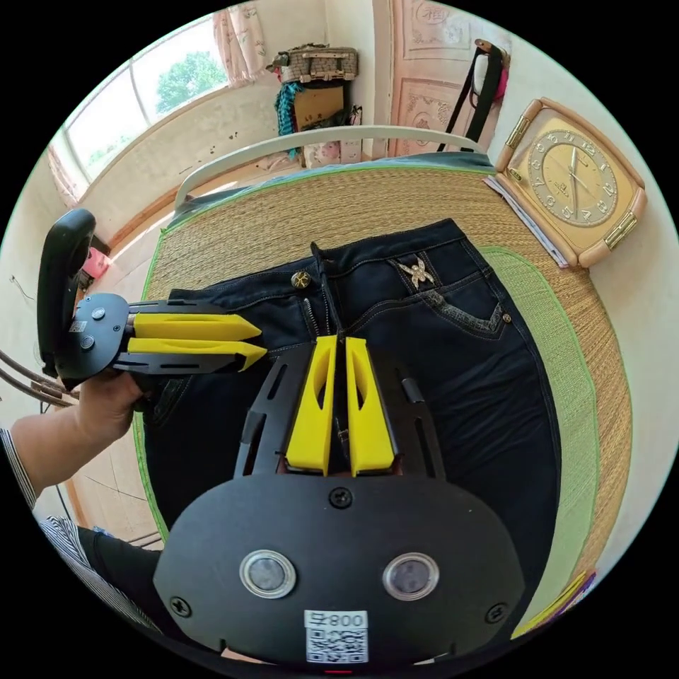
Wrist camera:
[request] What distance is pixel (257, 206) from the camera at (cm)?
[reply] ~40.0 cm
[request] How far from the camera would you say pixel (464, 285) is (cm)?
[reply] ~28.2 cm
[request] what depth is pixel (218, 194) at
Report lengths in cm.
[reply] ~42.8 cm
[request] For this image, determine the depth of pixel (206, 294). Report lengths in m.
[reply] ~0.294 m
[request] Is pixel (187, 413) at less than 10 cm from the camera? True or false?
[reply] false
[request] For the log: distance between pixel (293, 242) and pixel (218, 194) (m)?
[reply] ~0.395 m
